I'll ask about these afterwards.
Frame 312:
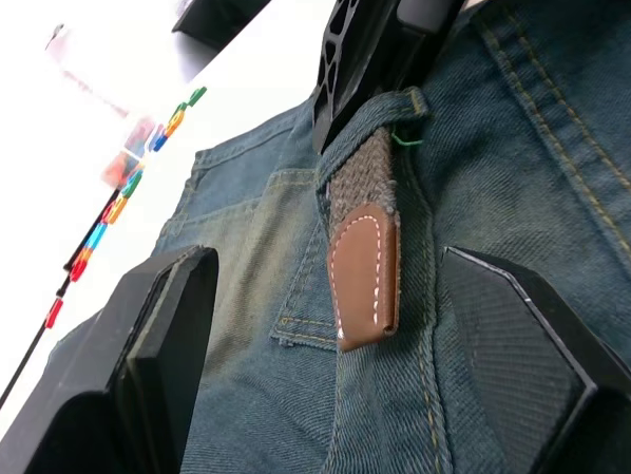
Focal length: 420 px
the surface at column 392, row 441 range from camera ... 9.7 cm
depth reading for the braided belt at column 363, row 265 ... 11.5 cm
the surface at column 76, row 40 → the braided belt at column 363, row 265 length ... 91.9 cm
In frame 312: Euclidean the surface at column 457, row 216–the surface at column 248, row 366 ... 10.6 cm
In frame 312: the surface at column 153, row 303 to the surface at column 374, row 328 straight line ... 5.7 cm
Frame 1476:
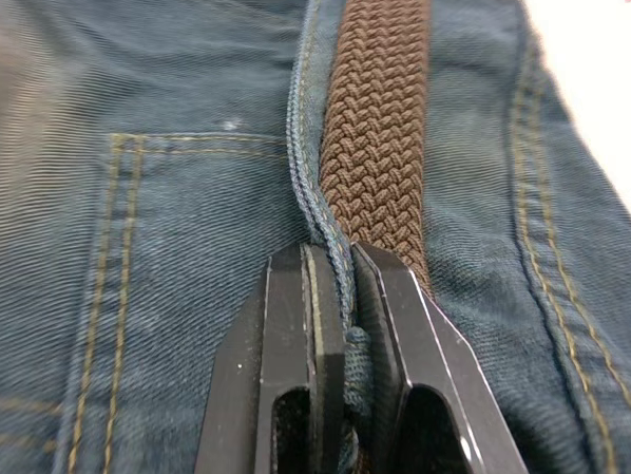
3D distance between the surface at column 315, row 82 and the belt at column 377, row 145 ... 2.9 cm
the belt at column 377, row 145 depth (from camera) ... 10.9 cm
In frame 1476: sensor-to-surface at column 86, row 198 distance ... 10.5 cm
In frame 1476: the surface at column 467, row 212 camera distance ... 11.8 cm
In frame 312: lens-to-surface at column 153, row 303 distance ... 6.7 cm
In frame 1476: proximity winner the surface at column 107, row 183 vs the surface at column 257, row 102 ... the surface at column 107, row 183
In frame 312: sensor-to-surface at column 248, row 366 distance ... 17.5 cm
